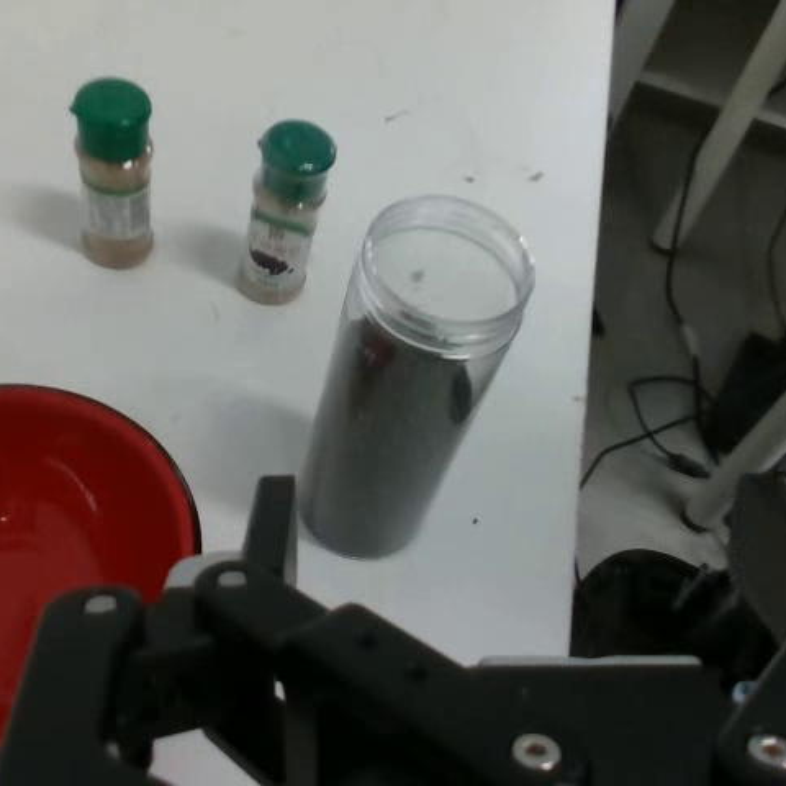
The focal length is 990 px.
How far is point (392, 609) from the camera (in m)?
0.459
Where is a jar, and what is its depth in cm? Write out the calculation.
Location: (441, 285)
Endpoints: (332, 353), (480, 402)
Apparent span = √((480 − 332)² + (402 − 353)²) = 156 px
Actual span ≈ 5.9 cm
Distance from the camera = focal length × actual span ÷ apparent span = 990 × 5.9 ÷ 156 = 37.4 cm
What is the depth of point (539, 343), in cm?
57.0
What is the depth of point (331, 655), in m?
0.113
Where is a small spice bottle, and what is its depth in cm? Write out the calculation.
Location: (298, 151)
Endpoints: (252, 207), (317, 217)
Apparent span = √((317 − 252)² + (217 − 207)²) = 66 px
Actual span ≈ 3.3 cm
Distance from the camera = focal length × actual span ÷ apparent span = 990 × 3.3 ÷ 66 = 49.5 cm
